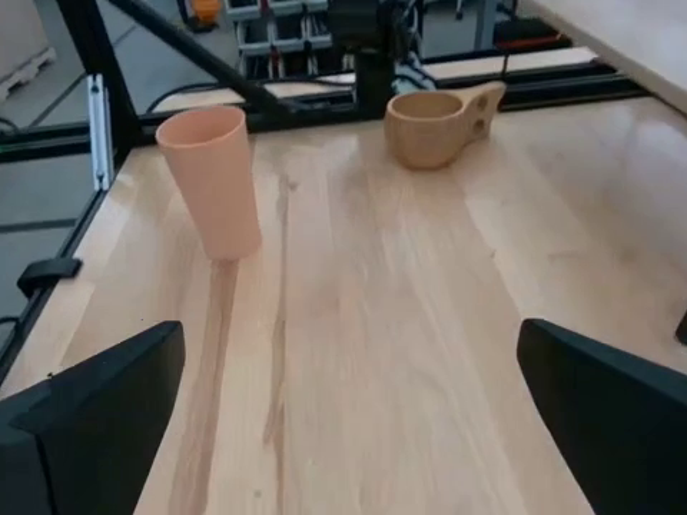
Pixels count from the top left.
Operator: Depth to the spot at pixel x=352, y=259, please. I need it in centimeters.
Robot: 43.9 cm.
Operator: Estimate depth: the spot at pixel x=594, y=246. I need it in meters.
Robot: 0.434 m.
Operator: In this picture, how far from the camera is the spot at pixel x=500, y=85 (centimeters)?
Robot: 56.7 cm.
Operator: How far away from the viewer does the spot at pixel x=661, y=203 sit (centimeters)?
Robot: 47.5 cm.
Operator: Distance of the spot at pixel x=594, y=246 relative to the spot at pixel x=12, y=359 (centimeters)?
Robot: 51.9 cm.
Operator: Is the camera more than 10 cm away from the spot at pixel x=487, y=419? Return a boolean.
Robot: True
